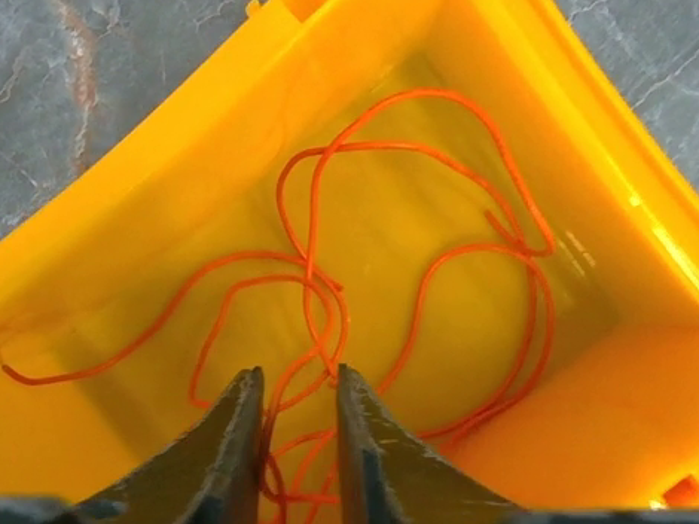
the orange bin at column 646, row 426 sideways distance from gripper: Right: 69 mm.
